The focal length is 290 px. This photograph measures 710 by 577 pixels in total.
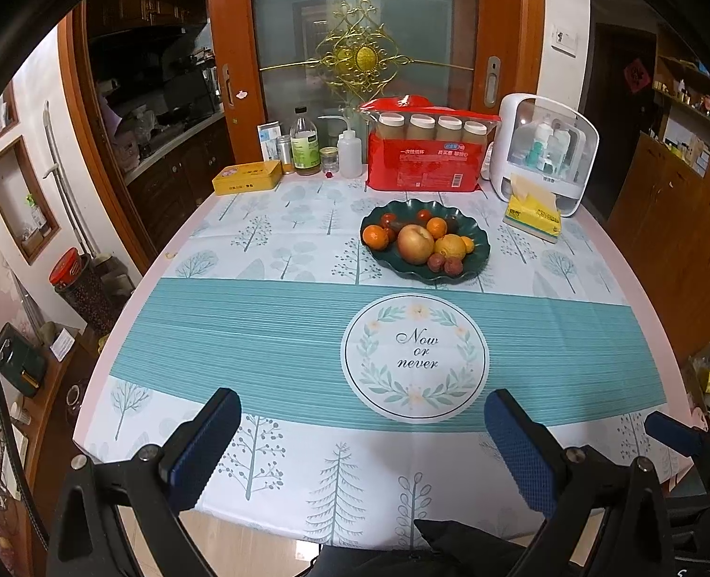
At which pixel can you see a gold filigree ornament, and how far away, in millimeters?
(359, 60), 606 millimeters

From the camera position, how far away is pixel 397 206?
0.587 m

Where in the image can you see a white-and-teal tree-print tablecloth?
[276,329]

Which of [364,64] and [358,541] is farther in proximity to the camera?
[364,64]

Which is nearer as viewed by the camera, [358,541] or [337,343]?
[358,541]

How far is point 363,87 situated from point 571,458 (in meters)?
0.865

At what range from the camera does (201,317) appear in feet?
1.396

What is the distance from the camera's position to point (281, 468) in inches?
10.68

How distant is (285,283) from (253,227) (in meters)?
0.204

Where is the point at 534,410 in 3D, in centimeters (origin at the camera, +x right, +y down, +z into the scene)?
(23.4, 15.5, 30.0)

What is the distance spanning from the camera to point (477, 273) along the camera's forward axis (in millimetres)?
476

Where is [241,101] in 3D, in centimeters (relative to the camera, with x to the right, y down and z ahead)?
(-33.6, -56.0, 68.6)

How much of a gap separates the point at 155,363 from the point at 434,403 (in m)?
0.411

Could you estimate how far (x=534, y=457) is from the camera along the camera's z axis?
0.066 m

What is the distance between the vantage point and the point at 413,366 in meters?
0.359

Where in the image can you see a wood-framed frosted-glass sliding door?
[399,41]

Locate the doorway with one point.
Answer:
[158,98]

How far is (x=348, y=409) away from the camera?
1.057ft

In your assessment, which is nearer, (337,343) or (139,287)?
(337,343)

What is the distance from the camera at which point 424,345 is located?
0.380 metres

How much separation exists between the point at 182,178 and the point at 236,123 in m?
1.011
